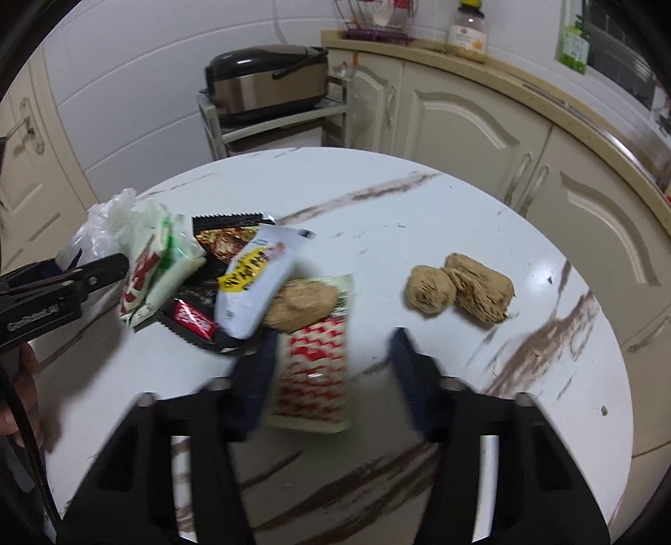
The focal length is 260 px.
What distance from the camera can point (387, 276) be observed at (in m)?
0.151

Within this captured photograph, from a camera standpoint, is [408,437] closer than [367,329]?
Yes

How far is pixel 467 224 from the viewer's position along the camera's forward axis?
180mm

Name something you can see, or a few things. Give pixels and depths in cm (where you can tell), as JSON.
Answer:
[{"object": "green packet", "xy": [159, 260], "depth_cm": 11.6}, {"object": "clear bag", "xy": [105, 226]}, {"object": "white wrapper", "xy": [256, 281], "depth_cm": 12.4}, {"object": "red-and-white patterned packet", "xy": [313, 377], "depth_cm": 11.5}, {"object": "black wrapper", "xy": [197, 323], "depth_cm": 11.6}]

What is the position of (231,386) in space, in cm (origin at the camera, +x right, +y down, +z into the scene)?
(-3.3, 3.8, 7.5)

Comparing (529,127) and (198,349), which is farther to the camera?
(529,127)

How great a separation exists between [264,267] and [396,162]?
0.177 meters

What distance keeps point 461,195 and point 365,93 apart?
71.2 cm

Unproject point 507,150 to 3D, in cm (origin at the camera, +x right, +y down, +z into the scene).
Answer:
(37.2, -25.5, 41.7)

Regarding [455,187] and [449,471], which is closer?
[449,471]

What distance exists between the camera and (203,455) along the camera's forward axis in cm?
4.6

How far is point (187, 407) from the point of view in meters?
0.065

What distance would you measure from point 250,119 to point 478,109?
0.577 meters

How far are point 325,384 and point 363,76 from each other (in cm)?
87.8

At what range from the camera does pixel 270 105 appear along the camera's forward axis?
583 millimetres

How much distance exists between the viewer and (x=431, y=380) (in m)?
0.079

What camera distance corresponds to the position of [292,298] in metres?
0.124

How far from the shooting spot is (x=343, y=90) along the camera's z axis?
2.171ft
